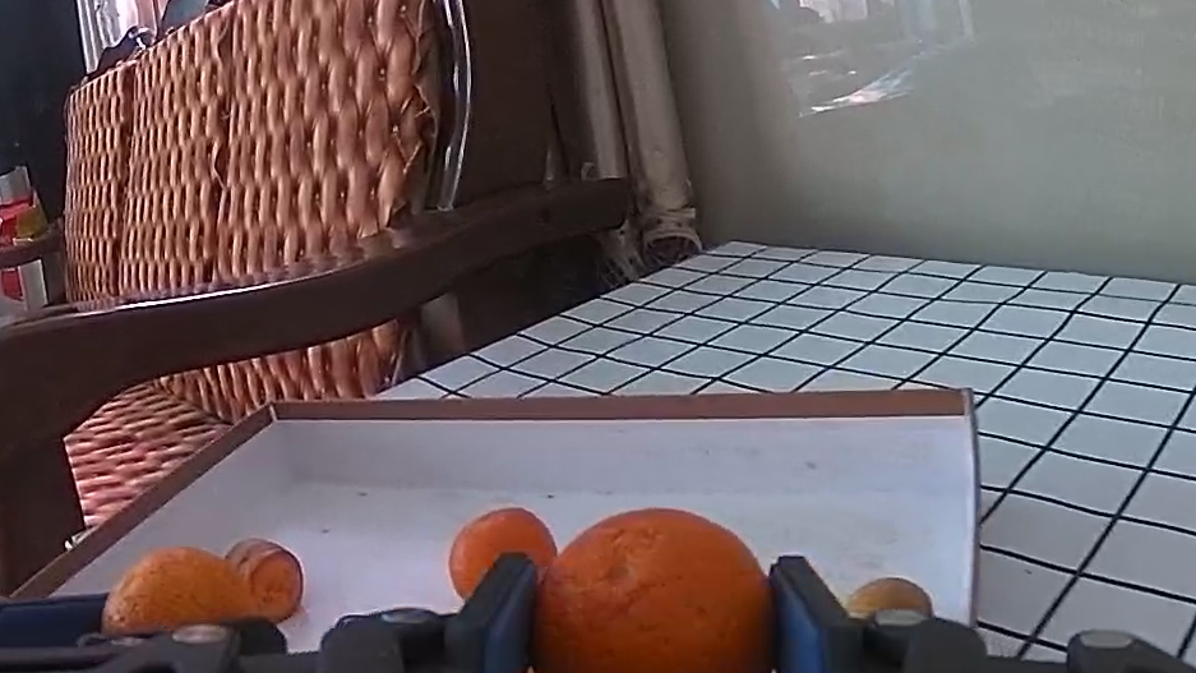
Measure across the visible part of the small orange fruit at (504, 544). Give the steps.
Physical size: about 3.8 cm
Edge pixels: (448, 566), (547, 528)
Size in the image = sqrt((547 - 448)^2 + (566 - 528)^2) = 106 px
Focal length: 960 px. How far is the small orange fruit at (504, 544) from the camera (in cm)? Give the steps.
Depth = focal length * physical size / size in the image = 960 * 3.8 / 106 = 34.4 cm
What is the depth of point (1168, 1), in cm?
51.6
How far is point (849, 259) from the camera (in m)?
0.700
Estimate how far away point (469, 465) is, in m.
0.425
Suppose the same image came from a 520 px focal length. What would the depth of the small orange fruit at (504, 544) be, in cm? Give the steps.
Depth = focal length * physical size / size in the image = 520 * 3.8 / 106 = 18.6 cm
